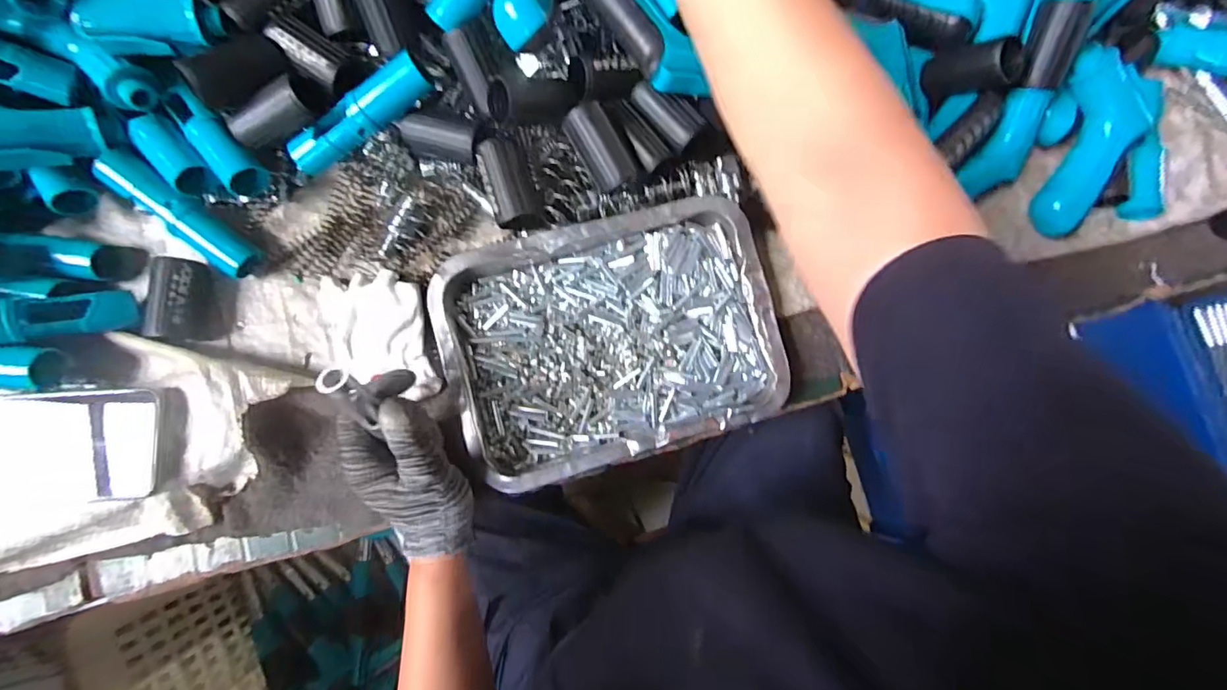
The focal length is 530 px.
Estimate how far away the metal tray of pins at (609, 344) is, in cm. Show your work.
Opposite edges: (445, 381), (768, 283)
Physical span ~ 26.0 cm
Span in pixels = sqrt((768 - 445)**2 + (381 - 283)**2) = 338 px
Distance from the camera = focal length * physical span / span in pixels = 530 * 26.0 / 338 = 40.8 cm
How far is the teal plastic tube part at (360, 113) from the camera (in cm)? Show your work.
Opposite edges: (296, 169), (420, 70)
Physical span ~ 11.6 cm
Span in pixels = sqrt((420 - 296)**2 + (169 - 70)**2) = 159 px
Distance from the camera = focal length * physical span / span in pixels = 530 * 11.6 / 159 = 38.7 cm
